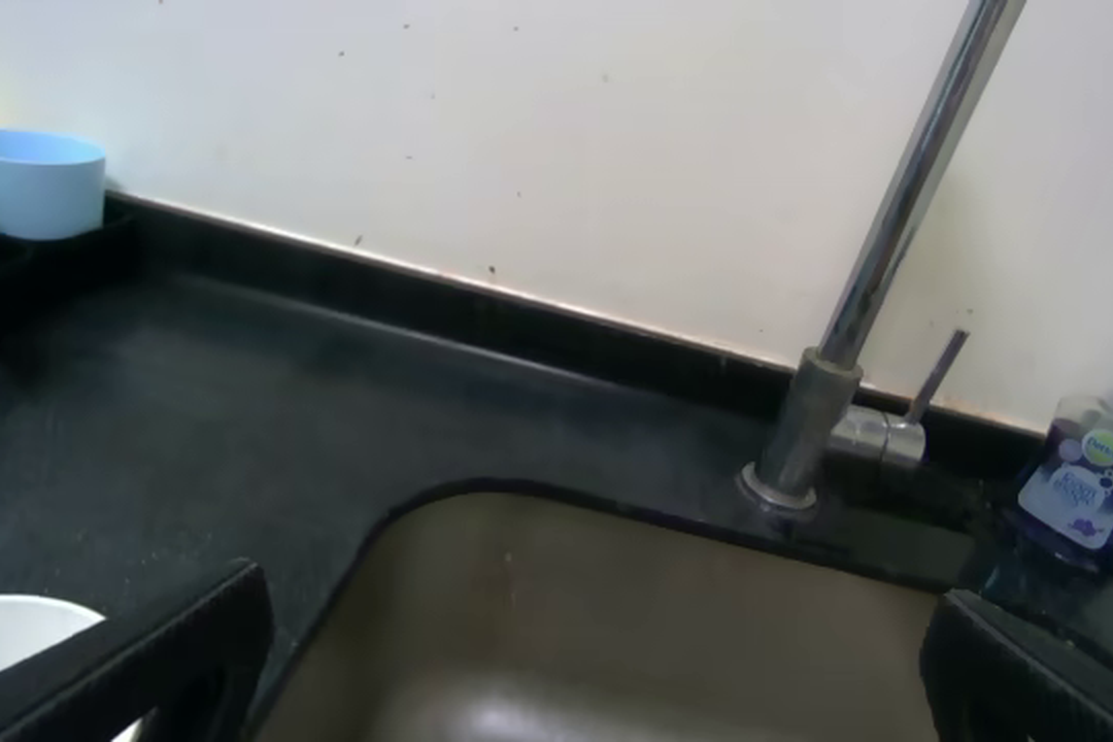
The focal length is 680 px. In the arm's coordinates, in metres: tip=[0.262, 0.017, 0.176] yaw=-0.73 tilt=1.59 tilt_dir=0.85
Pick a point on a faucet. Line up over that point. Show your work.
Faucet: at (821, 423)
Going straight down, the gripper lands: below the picture
Gap right in the picture ≈ 0.146 m
Gap up in the picture ≈ 0.258 m
Picture right, in the arm's axes = (cos(yaw), sin(yaw)) = (cos(-0.73), sin(-0.73)) = (0.745, -0.667)
Picture up, in the arm's axes = (-sin(yaw), cos(yaw)) = (0.667, 0.745)
Move = gap right × picture right + gap up × picture up = 0.146 × (0.745, -0.667) + 0.258 × (0.667, 0.745) = (0.281, 0.095) m
Target = tip + move = (0.262, 0.017) + (0.281, 0.095) = (0.543, 0.112) m
Length of the move = √(0.281² + 0.095²) = 0.297 m
Lined up to begin with (within 0.02 m)? 0.297 ≥ 0.02, so no
